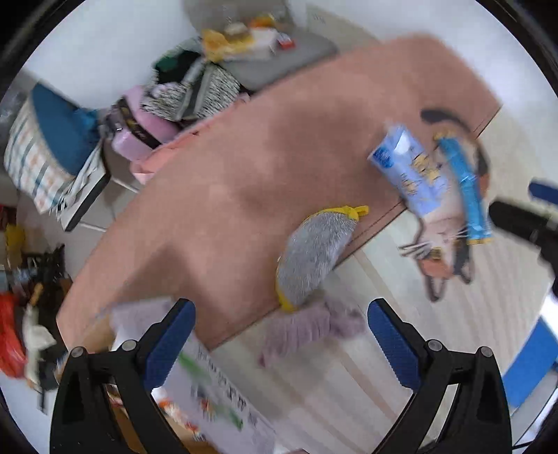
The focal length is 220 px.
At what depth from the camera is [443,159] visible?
24.8 cm

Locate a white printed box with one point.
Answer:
(216, 395)

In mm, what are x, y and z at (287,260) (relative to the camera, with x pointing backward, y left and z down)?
(-253, -8, 28)

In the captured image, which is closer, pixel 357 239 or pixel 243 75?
pixel 357 239

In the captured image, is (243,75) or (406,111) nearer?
(406,111)

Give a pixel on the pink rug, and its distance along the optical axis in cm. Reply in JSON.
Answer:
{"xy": [251, 157], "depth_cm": 27.9}

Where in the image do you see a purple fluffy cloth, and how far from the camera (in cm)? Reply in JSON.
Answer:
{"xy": [307, 328], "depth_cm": 25.6}

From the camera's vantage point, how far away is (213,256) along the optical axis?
0.27 meters

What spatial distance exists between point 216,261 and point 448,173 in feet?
1.22

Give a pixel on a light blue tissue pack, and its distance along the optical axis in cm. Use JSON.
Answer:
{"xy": [408, 171], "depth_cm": 23.0}

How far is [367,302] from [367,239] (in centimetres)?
8.2

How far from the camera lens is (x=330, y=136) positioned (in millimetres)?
270

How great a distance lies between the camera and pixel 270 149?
27.7 centimetres

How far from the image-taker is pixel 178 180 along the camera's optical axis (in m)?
0.29

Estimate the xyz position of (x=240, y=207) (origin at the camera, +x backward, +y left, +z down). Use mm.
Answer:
(-274, 53, -37)

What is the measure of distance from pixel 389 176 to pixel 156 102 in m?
0.83

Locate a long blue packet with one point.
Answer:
[464, 189]

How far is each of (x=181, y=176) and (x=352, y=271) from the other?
0.28m

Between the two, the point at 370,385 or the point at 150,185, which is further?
the point at 150,185

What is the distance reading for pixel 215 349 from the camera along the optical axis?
0.858 feet

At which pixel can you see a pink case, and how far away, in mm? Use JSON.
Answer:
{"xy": [140, 129], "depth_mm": 596}

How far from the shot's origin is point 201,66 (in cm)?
61.3

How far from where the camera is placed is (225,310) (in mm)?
266
